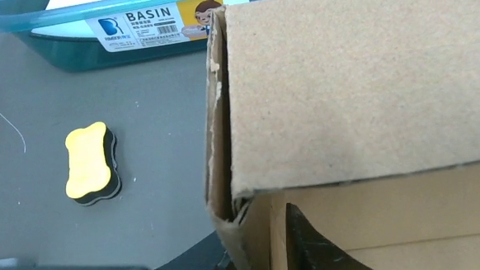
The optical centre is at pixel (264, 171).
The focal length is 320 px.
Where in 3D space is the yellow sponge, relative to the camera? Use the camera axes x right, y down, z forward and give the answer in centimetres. (-13.7, 0.8, 25.8)
